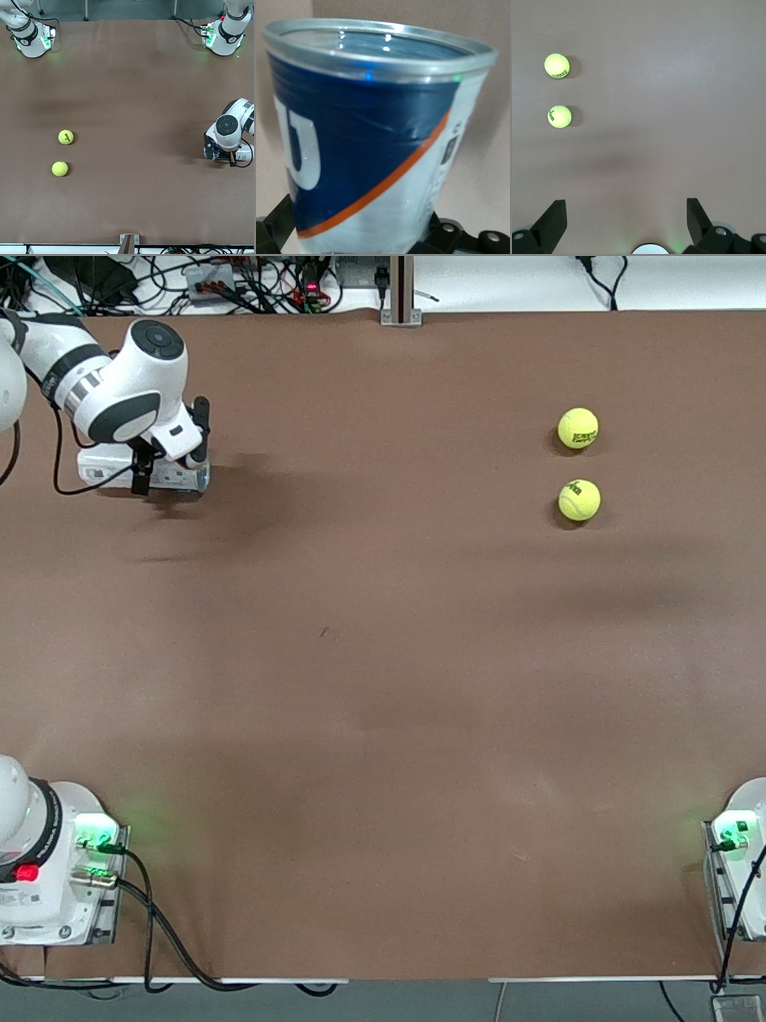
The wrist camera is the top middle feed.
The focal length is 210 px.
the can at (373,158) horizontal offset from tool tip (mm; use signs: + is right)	+12
